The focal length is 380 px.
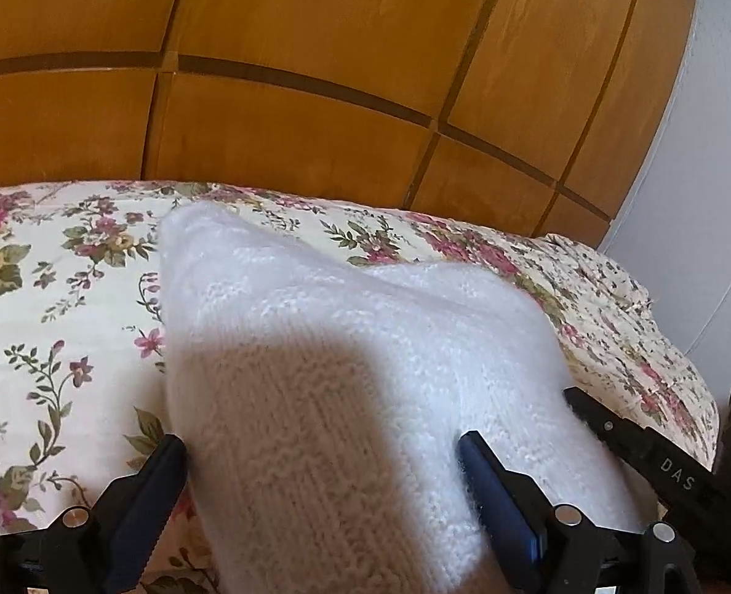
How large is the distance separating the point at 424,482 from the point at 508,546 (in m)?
0.029

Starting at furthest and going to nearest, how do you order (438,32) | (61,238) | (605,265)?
(605,265) → (438,32) → (61,238)

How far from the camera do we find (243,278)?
14.4 cm

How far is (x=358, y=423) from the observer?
9.9 centimetres

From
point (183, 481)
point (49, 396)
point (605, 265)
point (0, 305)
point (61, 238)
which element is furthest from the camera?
point (605, 265)

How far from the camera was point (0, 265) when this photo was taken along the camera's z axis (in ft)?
0.549

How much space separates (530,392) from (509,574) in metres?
0.098

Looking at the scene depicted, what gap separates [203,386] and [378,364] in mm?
58

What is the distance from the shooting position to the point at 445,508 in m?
0.088

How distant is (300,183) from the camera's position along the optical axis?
50.6 cm

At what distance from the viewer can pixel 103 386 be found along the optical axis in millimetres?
144

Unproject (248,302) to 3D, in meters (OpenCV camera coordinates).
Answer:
(-0.042, 0.002, 0.133)

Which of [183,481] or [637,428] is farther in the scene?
[637,428]

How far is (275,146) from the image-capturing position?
0.457 m

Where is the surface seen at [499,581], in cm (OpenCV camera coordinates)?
(3.8, 7.1, 7.4)

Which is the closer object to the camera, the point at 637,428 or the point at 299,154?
the point at 637,428

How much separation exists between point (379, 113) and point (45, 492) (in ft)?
1.759

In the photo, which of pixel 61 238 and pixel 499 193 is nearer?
pixel 61 238

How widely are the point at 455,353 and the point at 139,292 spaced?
183mm

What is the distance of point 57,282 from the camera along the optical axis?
0.180 m

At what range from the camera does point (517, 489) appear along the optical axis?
0.270 ft

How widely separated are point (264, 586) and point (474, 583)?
2.13 inches

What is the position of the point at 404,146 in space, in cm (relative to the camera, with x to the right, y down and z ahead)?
(6.2, -22.7, 54.1)
